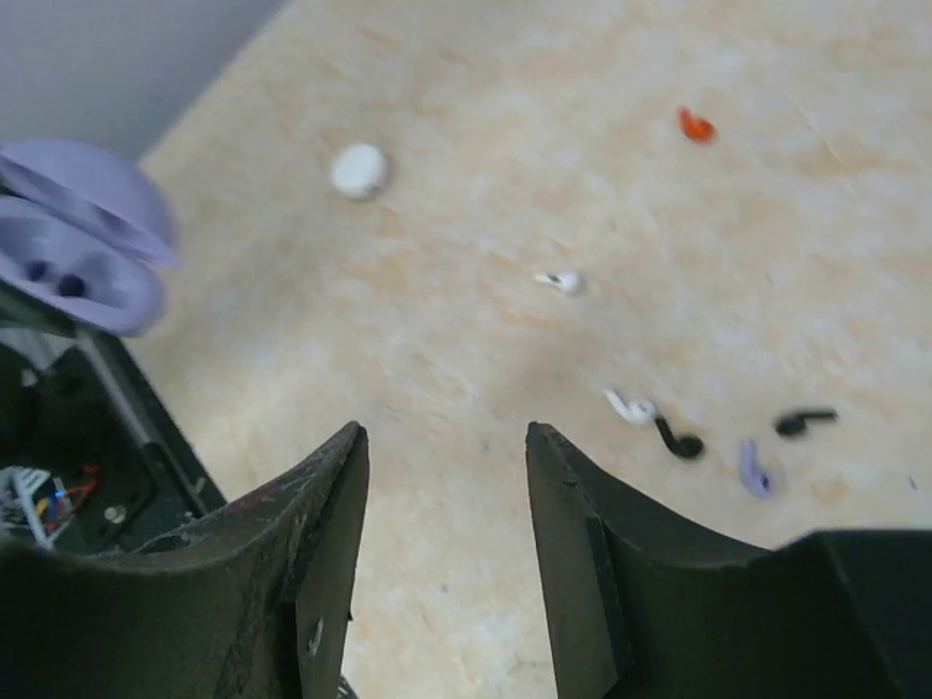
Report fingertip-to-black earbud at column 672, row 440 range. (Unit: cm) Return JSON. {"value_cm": 22.2}
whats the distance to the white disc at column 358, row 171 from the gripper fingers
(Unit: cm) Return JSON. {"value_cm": 37.3}
